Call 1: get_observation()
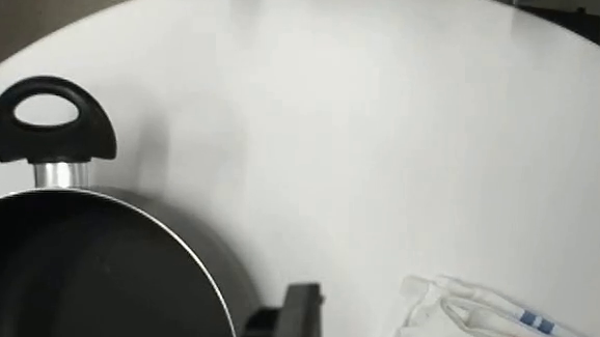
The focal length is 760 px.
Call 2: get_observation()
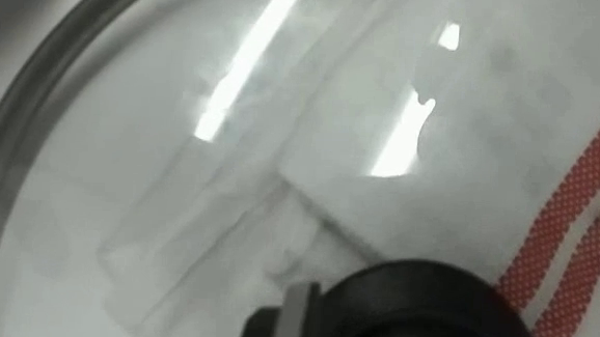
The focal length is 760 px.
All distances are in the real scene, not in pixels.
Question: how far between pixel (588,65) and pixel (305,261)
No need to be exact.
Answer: Roughly 3 inches

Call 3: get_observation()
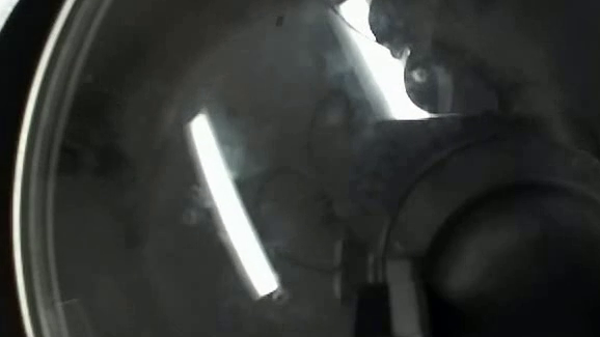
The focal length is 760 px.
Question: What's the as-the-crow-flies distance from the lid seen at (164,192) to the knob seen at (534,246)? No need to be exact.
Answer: Roughly 4 inches

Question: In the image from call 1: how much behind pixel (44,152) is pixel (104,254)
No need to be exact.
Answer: Roughly 4 inches

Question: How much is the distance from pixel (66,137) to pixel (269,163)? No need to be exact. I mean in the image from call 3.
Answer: Roughly 2 inches

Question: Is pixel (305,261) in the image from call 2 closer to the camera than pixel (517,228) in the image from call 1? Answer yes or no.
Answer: Yes

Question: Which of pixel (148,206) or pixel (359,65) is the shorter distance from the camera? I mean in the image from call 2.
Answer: Pixel (359,65)

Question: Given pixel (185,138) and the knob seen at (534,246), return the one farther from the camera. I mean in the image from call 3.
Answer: Pixel (185,138)

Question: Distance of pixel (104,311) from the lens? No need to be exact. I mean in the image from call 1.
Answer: Roughly 24 inches

